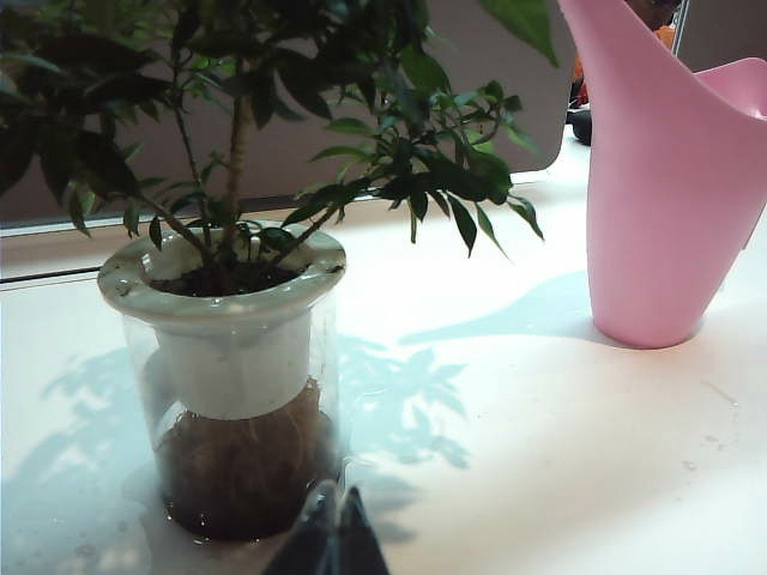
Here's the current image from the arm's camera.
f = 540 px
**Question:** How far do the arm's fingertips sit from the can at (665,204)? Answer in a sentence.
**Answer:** From the fingertips, the distance to the can at (665,204) comes to 35.4 centimetres.

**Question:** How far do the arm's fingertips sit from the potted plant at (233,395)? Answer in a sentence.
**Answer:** From the fingertips, the distance to the potted plant at (233,395) comes to 16.5 centimetres.

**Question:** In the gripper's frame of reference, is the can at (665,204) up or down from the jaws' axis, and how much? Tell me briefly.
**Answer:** The gripper should go 5.1 centimetres down.

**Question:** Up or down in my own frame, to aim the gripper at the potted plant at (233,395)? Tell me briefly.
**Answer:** Move the gripper down.

